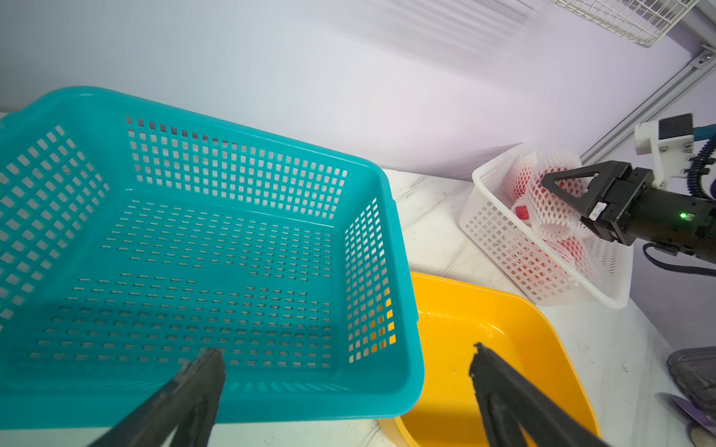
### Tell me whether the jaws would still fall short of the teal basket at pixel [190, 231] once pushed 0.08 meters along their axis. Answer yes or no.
Yes

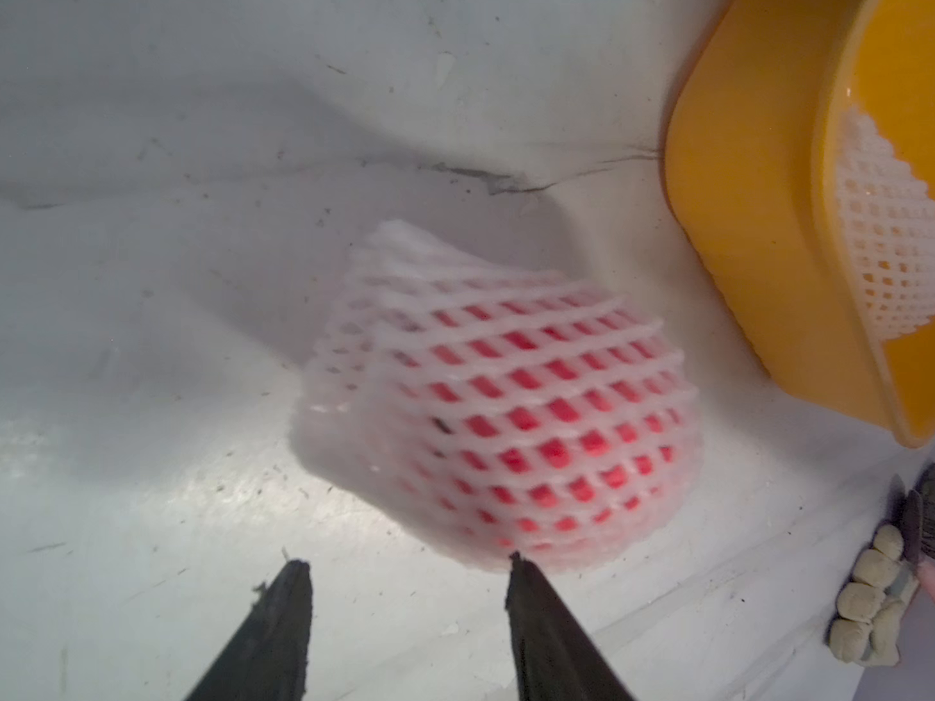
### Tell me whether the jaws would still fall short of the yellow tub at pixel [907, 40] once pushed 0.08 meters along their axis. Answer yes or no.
Yes

